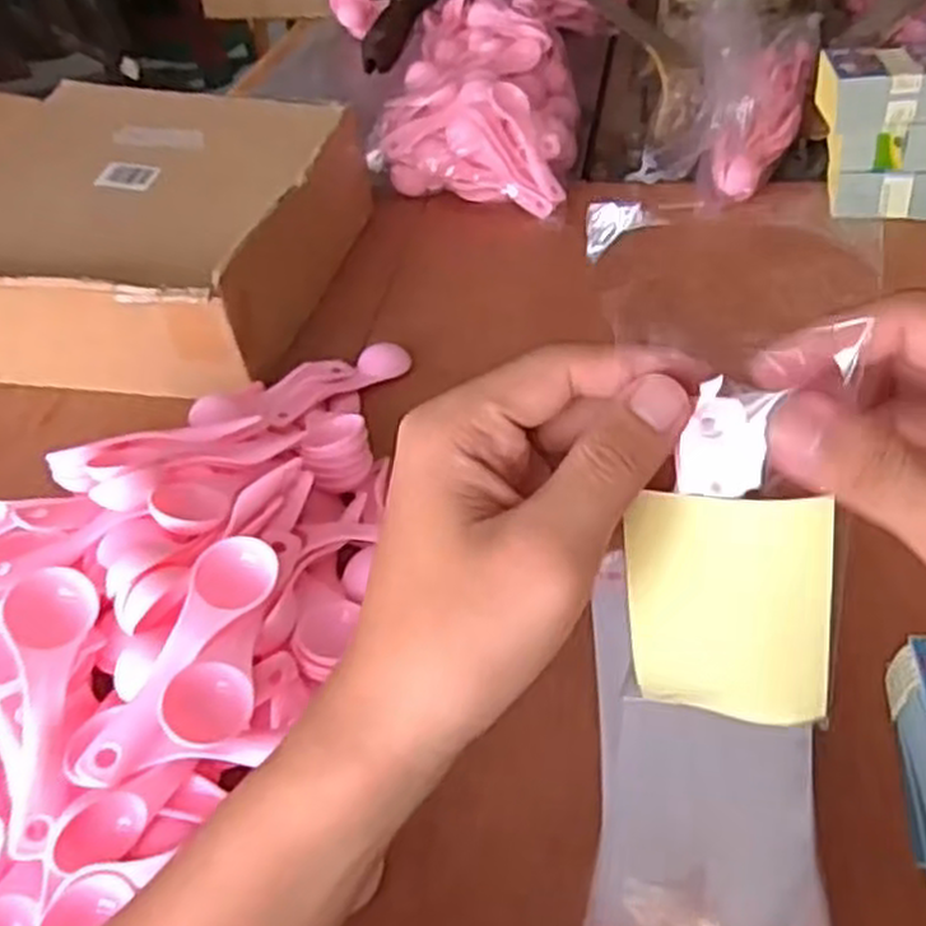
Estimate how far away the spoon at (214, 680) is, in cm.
37.7
